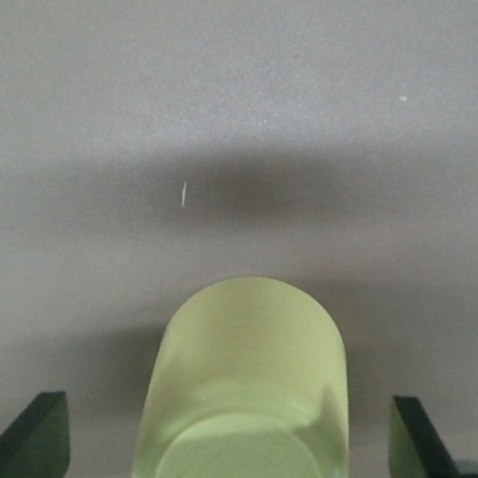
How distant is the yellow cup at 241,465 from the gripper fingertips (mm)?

Estimated at 29 millimetres.

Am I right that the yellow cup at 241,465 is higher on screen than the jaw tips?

No.

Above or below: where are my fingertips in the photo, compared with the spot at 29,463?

In the photo, the fingertips are above the spot at 29,463.

